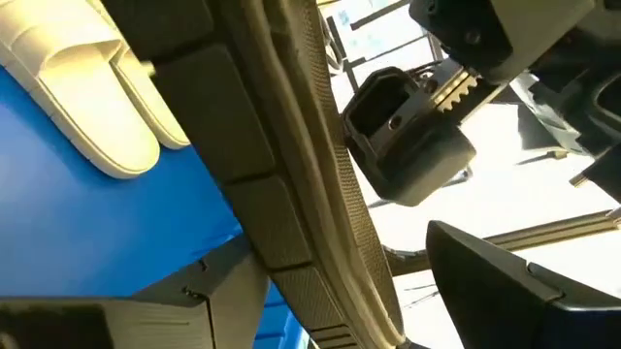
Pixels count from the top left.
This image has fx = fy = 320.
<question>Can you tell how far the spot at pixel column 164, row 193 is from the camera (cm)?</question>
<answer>Around 41.9 cm.</answer>
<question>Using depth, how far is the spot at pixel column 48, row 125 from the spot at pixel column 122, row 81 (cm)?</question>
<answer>Around 10.7 cm.</answer>
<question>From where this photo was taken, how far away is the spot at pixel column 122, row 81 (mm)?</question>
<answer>Around 381 mm.</answer>
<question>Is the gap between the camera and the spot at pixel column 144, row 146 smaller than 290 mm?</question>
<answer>No.</answer>
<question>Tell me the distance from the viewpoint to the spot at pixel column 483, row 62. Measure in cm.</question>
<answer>Around 10.7 cm.</answer>
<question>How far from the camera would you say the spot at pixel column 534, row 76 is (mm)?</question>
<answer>Around 128 mm.</answer>
